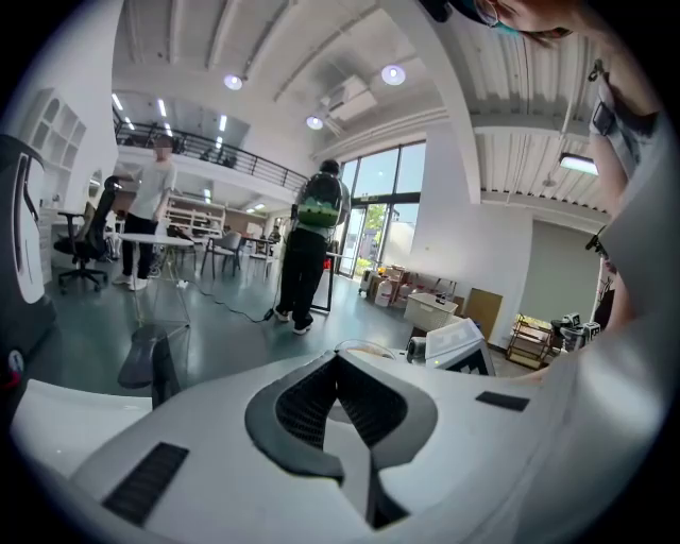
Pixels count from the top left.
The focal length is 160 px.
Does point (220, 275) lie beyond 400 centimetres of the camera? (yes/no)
no
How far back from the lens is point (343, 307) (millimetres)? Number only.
2412
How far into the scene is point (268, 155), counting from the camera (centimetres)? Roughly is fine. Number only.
506
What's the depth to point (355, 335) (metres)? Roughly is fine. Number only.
1.61
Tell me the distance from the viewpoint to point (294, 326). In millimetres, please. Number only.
1392
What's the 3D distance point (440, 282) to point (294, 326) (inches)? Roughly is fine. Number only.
107
